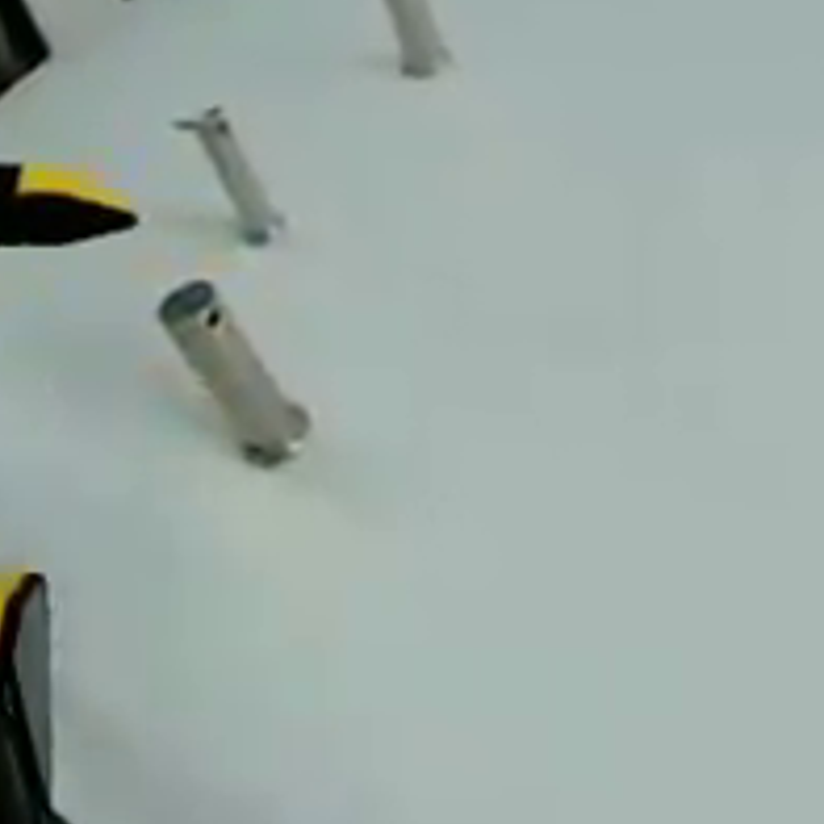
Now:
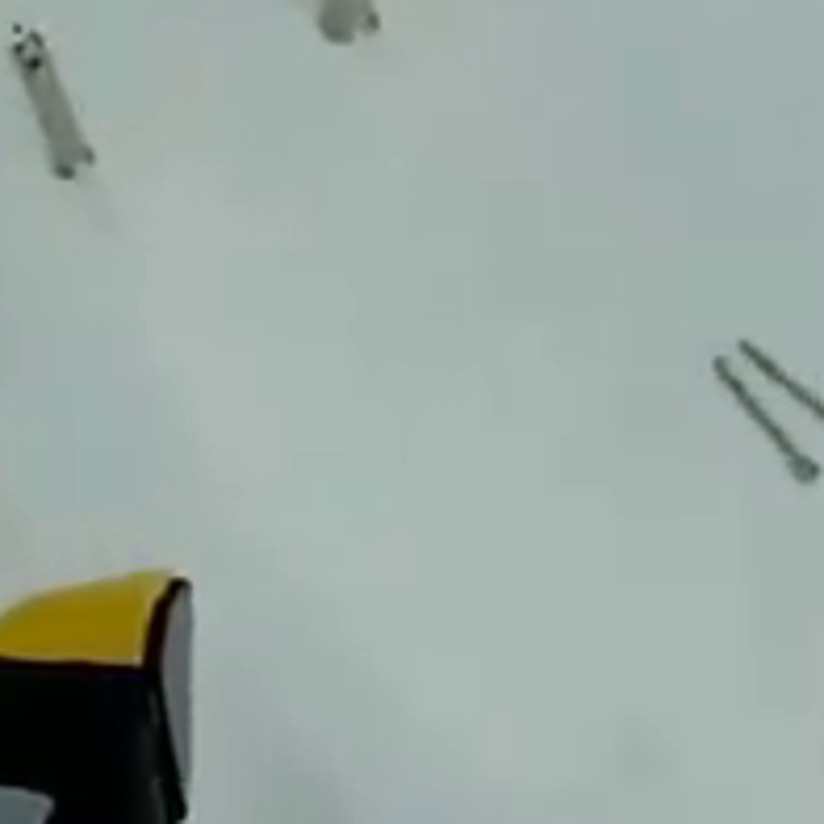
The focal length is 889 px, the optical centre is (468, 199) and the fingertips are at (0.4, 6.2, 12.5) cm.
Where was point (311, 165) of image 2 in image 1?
[469, 140]
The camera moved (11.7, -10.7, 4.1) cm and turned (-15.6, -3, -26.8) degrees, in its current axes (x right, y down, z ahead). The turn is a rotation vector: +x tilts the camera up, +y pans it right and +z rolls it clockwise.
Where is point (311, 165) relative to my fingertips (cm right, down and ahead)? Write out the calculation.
Match in image 1: (469, 140)
Lens distortion: small
Without the rotation = (469, 140) rotated by (15.6, 3, 26.8) degrees = (602, -87)
Shift in x = 602 - 311 = 291 px
Pixels from centre = 602 - 468 = 134 px
Depth = (focal length * move right - pixels from centre * move ahead) / shift = (889 * 11.7 - 134 * 4.1) / 291 = (10401.3 - 549.4) / 291 = 9851.9 / 291 = 33.9 cm
Right of the camera = (x - centre x) * depth / focal length = (311 - 468) * 33.9 / 889 = -6.0 cm
Down from the camera = (y - centre y) * depth / focal length = (165 - 199) * 33.9 / 889 = -1.3 cm
Offset = (right, down, depth) - fingertips = (-6.0, -1.3, 33.9) - (0.4, 6.2, 12.5) = (-6.4, -7.5, 21.4) cm
Between the fingers? no
